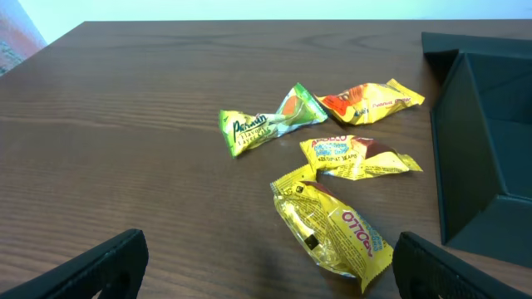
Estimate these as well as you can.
Question: How far ahead of the fingertips is the Apollo packet located at (353,158), measured along the gripper's pointing direction? (in m) Return JSON.
Answer: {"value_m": 0.164}

Question: The green packet located at (248,129): how far in front of the fingers, along the direction the hand points? (in m) Return JSON.
Answer: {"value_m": 0.202}

Question: Work out how far left or right the green packet located at (248,129) is from the claw. (in m) Return JSON. Positive means right.
Answer: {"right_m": -0.021}

Question: How far past the fingertips, in the pointing direction, is the yellow packet located at (342,243)? (in m) Return JSON.
Answer: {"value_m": 0.079}

Question: How far must I translate sideways so my jaws align with the yellow packet located at (342,243)? (in m) Return JSON. Positive means right.
Answer: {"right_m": 0.057}

Question: how far sideways is the Apollo packet located at (353,158) from the tool tip
(in m) Return JSON. Count right as positive.
Answer: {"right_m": 0.085}

